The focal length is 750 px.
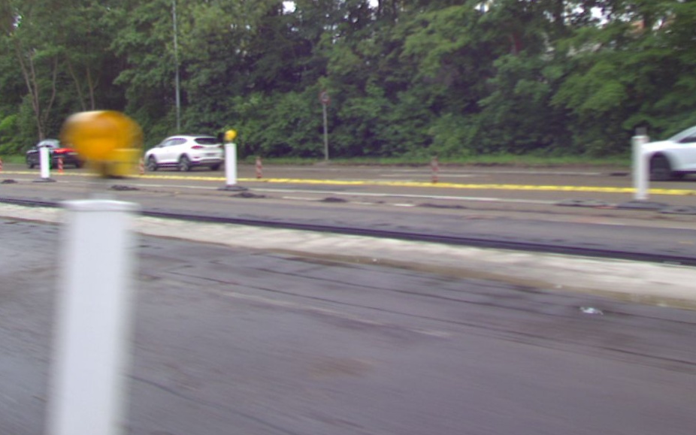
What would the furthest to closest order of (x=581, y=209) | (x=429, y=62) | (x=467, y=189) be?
(x=429, y=62) → (x=467, y=189) → (x=581, y=209)

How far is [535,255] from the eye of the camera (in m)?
9.05

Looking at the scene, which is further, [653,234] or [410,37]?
[410,37]

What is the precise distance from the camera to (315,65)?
124ft

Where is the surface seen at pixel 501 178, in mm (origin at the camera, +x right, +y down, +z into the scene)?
(4529, -1119, 21944)

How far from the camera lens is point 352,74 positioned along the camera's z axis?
108 feet

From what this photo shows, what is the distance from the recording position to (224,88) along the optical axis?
38.4m

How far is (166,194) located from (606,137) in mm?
15016

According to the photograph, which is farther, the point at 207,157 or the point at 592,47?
the point at 207,157

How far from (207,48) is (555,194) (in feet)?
75.1

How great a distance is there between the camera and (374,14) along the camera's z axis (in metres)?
39.9

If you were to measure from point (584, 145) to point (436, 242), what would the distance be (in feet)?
59.5

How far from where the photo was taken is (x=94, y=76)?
5162 cm

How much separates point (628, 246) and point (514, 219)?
281cm

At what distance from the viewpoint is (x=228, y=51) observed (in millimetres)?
38482

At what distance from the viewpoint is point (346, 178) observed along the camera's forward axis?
2448cm

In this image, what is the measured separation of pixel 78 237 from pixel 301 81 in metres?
25.9

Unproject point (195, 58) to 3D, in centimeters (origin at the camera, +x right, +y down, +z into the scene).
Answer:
(-780, -794, 3793)

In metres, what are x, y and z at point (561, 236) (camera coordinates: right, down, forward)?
(2.78, 0.23, 9.83)

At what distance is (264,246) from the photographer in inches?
433

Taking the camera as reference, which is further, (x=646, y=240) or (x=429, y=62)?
(x=429, y=62)

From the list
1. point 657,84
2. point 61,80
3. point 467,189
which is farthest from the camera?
point 61,80

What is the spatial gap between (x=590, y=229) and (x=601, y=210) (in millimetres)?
2429
